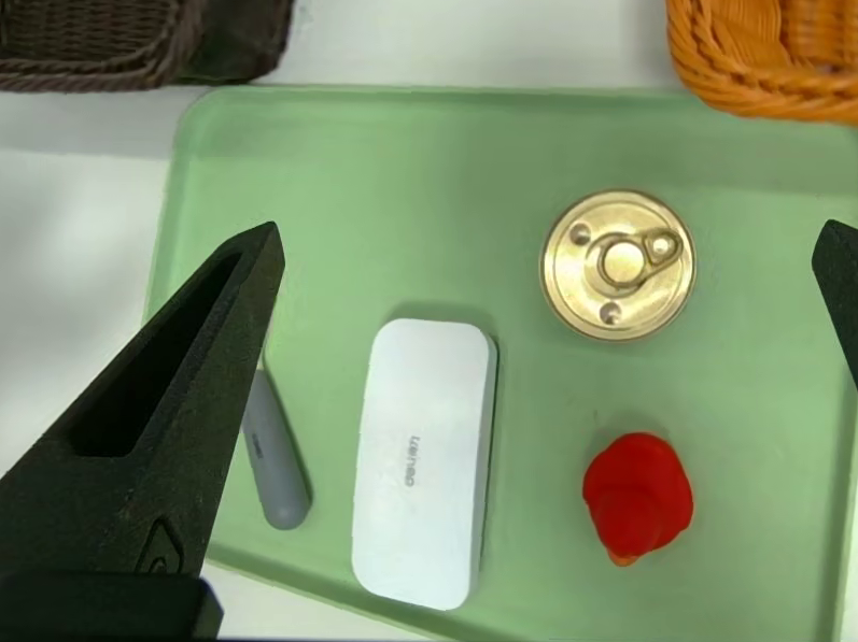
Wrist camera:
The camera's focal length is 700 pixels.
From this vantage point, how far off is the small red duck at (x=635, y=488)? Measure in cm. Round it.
28 cm

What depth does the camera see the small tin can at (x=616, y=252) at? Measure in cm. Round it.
30 cm

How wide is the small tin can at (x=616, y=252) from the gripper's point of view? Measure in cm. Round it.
6 cm

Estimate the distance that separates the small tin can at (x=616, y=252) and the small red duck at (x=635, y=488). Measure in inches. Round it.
4 in

